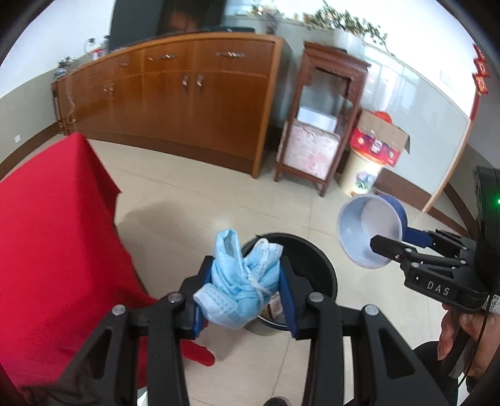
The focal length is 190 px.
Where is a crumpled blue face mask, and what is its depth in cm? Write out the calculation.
Position in the image: (244, 275)
Edge pixels: (210, 270), (273, 295)
Size in pixels = √((273 - 210)² + (295 - 270)²) = 68 px
Real size ≈ 3.7 cm
Distance from the camera = focal length × real size / size in pixels = 190 × 3.7 / 68 = 10.3 cm
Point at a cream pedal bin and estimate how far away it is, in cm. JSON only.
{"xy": [362, 172], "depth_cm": 94.4}
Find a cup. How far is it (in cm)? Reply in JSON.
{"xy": [369, 231], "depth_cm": 18.4}
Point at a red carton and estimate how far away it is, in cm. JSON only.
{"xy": [380, 137], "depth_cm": 77.4}
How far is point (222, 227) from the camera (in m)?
0.779
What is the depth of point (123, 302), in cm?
13.3
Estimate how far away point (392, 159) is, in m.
0.805
